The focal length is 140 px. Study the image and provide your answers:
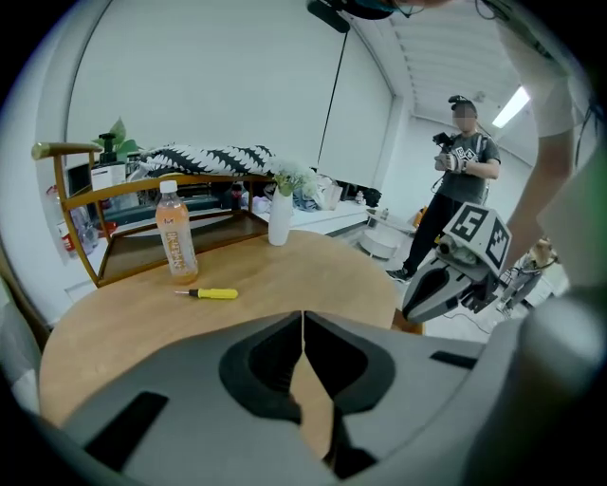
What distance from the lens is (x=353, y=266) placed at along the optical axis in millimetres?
483

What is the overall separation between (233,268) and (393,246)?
1595mm

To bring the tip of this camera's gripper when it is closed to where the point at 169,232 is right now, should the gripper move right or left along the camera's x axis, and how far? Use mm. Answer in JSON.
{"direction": "left", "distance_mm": 251}

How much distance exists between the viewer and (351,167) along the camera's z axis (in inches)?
67.55

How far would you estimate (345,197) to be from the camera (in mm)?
2099

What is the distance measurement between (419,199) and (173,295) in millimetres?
4167

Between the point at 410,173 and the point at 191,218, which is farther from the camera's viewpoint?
the point at 410,173

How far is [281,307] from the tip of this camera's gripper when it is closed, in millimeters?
205

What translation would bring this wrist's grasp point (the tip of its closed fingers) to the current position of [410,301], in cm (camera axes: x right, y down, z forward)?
(15.4, 3.4, 6.9)

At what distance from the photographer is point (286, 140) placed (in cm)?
92.1

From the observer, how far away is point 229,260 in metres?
0.38

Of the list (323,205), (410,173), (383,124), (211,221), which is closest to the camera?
(211,221)

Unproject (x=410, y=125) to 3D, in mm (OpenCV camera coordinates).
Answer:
(2542, -2793, 2352)

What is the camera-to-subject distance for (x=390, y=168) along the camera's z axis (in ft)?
7.69

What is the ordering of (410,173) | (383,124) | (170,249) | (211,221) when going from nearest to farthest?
(170,249)
(211,221)
(383,124)
(410,173)

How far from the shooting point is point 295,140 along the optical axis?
3.185 ft

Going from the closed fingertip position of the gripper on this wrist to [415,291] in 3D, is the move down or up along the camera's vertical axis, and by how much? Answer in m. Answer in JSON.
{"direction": "down", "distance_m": 0.023}

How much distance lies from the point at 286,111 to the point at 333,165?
0.79m

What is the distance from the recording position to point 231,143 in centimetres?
68.3

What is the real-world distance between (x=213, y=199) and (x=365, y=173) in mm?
2200

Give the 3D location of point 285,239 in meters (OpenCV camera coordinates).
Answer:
(-0.061, -0.013, 0.516)

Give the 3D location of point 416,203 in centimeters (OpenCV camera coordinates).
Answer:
(274.1, -95.9, 286.8)

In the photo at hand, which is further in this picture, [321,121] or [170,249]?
[321,121]

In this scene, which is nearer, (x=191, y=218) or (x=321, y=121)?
(x=191, y=218)

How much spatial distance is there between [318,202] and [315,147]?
51.2 centimetres

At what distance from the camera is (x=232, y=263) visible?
1.233 feet

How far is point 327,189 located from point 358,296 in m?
1.09
